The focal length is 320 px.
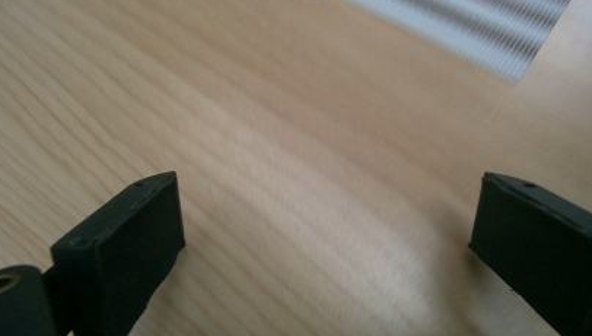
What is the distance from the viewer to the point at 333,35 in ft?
0.464

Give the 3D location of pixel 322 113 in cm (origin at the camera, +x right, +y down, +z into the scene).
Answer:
(1.1, -2.1, 12.4)

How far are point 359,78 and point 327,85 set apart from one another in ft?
0.046

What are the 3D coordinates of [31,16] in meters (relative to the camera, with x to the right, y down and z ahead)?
(-0.126, -0.072, 0.151)

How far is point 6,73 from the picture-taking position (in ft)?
0.446

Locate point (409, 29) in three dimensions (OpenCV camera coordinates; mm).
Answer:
(51, -62, 142)

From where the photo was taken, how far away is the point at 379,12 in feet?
0.483

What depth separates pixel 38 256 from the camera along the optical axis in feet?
0.339

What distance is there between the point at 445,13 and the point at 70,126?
16.9cm

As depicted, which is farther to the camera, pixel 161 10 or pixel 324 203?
pixel 161 10

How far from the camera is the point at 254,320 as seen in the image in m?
0.094

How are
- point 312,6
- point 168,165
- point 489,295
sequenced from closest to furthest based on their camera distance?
point 489,295
point 168,165
point 312,6

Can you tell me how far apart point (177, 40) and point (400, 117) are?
10.3cm

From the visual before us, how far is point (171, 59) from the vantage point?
0.138 meters

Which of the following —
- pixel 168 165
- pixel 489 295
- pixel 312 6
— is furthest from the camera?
pixel 312 6

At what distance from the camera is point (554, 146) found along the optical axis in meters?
0.115

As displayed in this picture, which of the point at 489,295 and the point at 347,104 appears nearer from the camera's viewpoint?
the point at 489,295

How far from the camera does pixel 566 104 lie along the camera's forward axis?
0.402 ft

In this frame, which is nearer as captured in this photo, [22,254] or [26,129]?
[22,254]

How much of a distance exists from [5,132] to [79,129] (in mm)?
29

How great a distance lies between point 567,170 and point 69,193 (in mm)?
177

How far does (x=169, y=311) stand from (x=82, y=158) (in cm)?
6.6

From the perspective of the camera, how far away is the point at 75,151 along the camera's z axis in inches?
4.69
